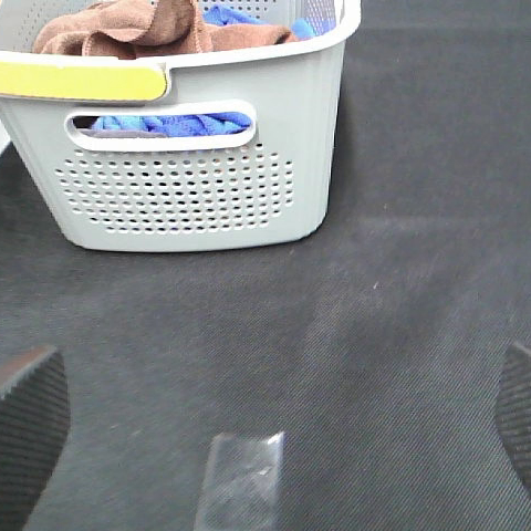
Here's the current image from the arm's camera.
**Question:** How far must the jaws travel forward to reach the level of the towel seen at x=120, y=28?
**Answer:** 38.5 centimetres or so.

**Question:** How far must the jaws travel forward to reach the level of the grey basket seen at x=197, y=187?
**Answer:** 29.4 centimetres or so.

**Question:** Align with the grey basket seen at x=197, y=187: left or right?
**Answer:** Pretty sure it's left.

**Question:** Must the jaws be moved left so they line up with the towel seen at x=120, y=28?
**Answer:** Yes.

